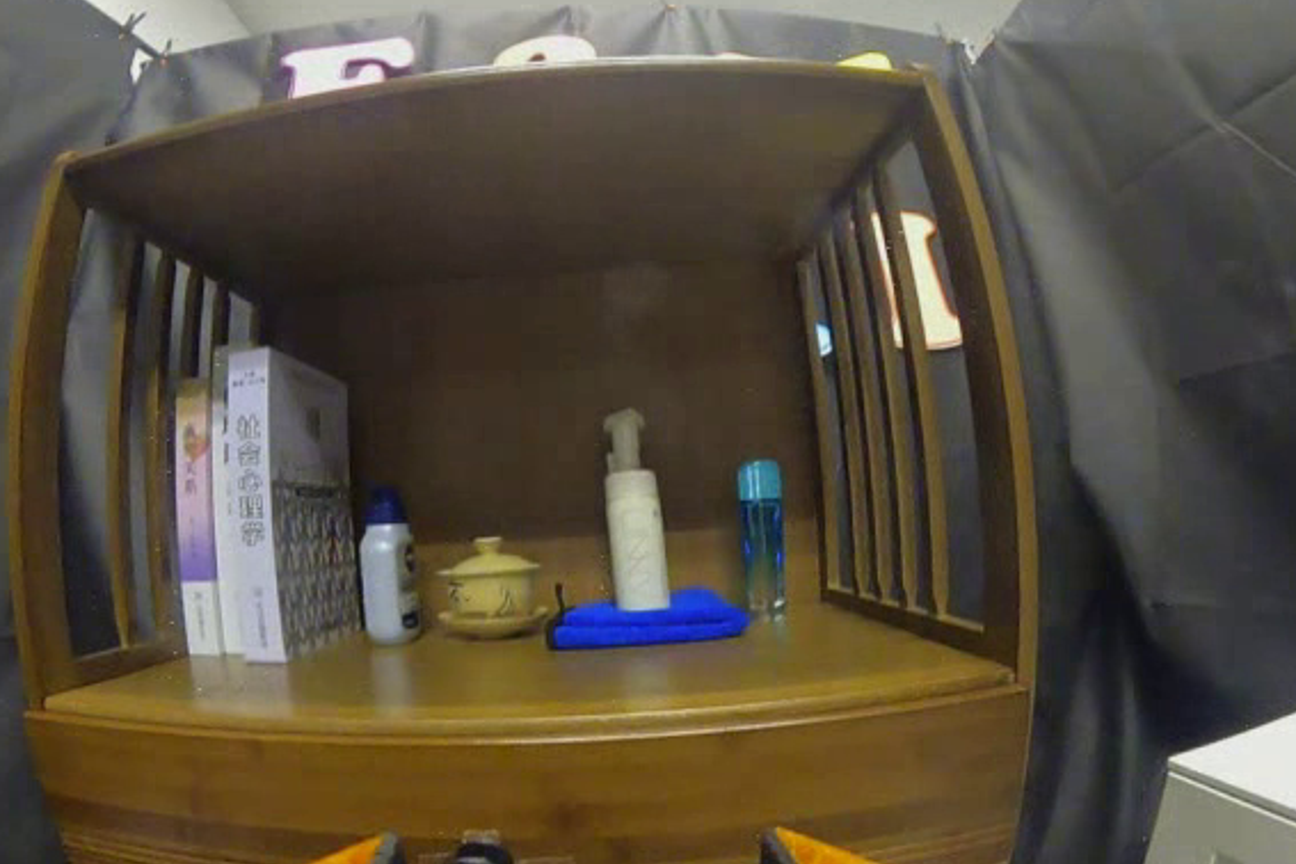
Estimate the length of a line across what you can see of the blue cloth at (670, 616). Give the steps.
True size ≈ 13.1 cm
Edges: (553, 627), (742, 610)
Size in the image = √((742 − 553)² + (627 − 610)²) = 190 px
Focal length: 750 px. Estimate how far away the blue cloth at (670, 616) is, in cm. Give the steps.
Depth = focal length × true size ÷ size in the image = 750 × 13.1 ÷ 190 = 51.7 cm
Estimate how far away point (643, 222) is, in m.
0.555
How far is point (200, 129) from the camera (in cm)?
34.4
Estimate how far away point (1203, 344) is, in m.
0.764
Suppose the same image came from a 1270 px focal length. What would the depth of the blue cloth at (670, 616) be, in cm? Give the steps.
Depth = focal length × true size ÷ size in the image = 1270 × 13.1 ÷ 190 = 87.6 cm
